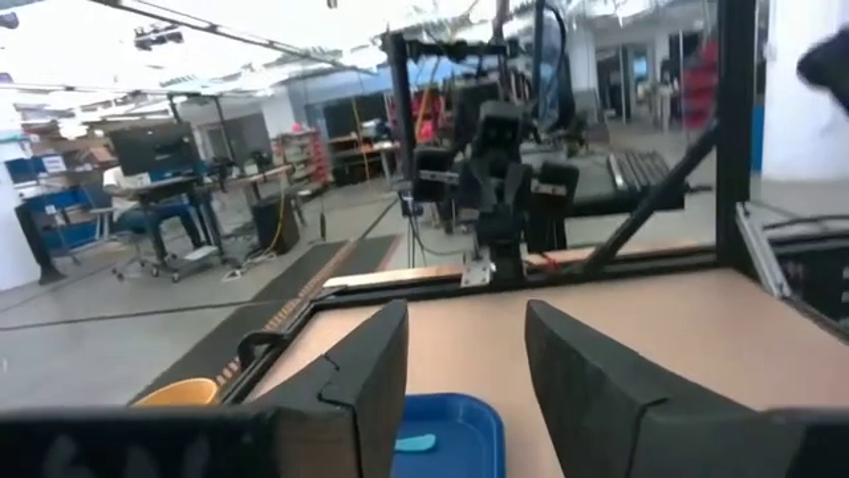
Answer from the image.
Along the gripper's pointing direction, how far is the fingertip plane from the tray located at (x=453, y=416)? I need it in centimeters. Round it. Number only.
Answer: 28
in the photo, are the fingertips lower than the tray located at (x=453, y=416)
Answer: no
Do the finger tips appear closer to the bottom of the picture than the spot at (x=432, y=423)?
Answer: no
